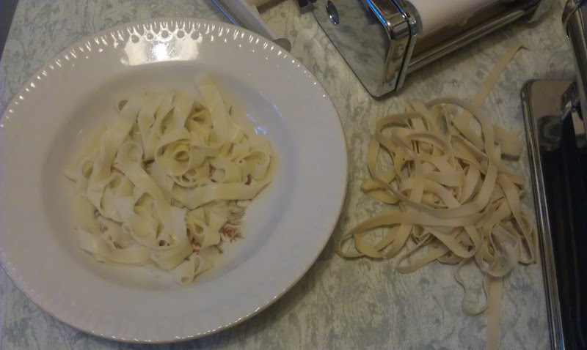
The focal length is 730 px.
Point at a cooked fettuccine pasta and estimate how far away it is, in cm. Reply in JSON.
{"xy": [169, 179], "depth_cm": 48.4}
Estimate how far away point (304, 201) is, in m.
0.465
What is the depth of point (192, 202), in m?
0.482
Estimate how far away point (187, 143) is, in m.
0.494
